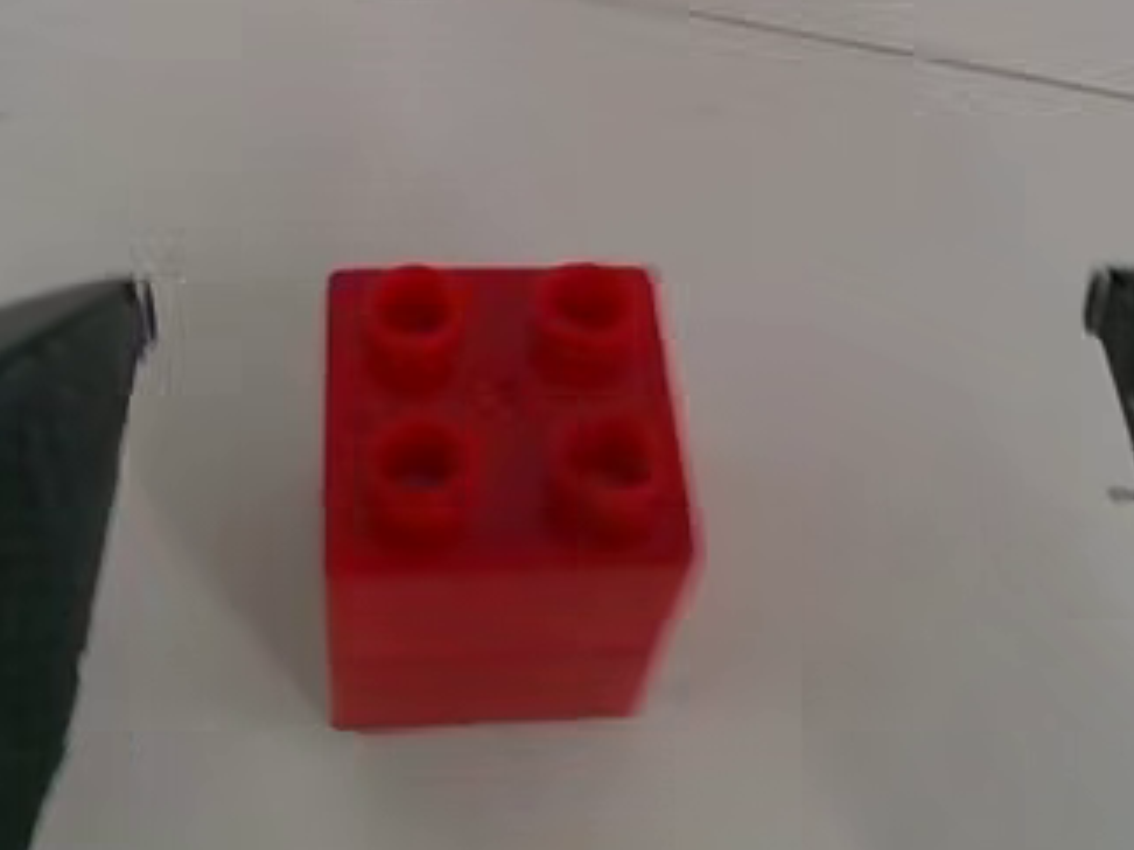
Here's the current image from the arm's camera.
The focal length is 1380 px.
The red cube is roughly 34 millimeters across.
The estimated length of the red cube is 47 millimeters.
